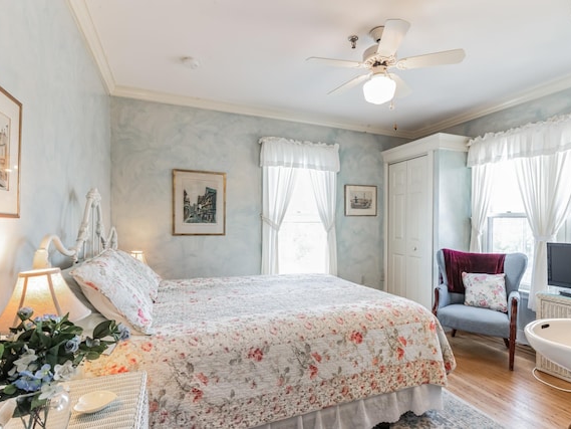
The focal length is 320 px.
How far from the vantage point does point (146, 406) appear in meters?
1.23

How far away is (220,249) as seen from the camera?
382 centimetres

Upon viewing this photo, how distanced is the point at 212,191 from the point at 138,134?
3.24 feet

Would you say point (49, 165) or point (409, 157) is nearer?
point (49, 165)

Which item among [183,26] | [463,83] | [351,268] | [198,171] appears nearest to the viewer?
[183,26]

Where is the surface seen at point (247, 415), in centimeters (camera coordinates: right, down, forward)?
(-19, 102, 162)

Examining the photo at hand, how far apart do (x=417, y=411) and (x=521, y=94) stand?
129 inches

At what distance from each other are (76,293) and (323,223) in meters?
3.10

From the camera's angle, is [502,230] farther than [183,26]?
Yes

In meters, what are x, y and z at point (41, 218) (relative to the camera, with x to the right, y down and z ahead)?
(-1.24, 0.02, 1.66)

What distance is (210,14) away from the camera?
7.18 feet

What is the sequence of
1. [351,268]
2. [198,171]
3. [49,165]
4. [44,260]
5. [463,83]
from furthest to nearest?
[351,268] > [198,171] > [463,83] > [49,165] > [44,260]

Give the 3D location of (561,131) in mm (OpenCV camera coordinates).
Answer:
(2636, -795, 2969)

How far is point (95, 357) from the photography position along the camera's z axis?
865 millimetres

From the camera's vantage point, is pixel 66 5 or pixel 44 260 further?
pixel 66 5

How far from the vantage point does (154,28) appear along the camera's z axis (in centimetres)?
236

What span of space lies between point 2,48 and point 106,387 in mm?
1336

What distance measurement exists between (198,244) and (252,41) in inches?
88.1

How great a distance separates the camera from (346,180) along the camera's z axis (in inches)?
176

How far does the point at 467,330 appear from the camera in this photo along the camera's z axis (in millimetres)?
3002

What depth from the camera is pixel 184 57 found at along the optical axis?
2.76 metres

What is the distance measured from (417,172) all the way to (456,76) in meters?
1.36

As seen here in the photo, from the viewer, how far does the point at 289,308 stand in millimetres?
2061
